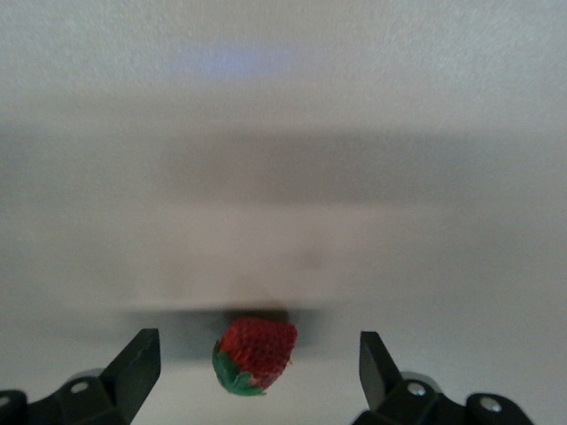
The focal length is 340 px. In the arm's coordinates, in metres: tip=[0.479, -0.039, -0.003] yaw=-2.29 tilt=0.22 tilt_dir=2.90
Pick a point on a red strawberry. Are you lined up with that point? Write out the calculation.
Red strawberry: at (252, 351)
Where the gripper would land: (263, 338)
Offset right in the image ≈ -0.005 m
Offset up in the image ≈ 0.004 m
Image right, in the arm's axes = (cos(yaw), sin(yaw)) = (cos(-2.29), sin(-2.29)) = (-0.659, -0.752)
Image up, in the arm's axes = (-sin(yaw), cos(yaw)) = (0.752, -0.659)
Move = offset right · image right + offset up · image up = -0.005 · (-0.659, -0.752) + 0.004 · (0.752, -0.659) = (0.006, 0.001) m
Goal = tip + move = (0.479, -0.039) + (0.006, 0.001) = (0.485, -0.038) m
Length of the move = √(0.006² + 0.001²) = 0.006 m
Lined up (within 0.02 m)? 0.006 < 0.02, so yes
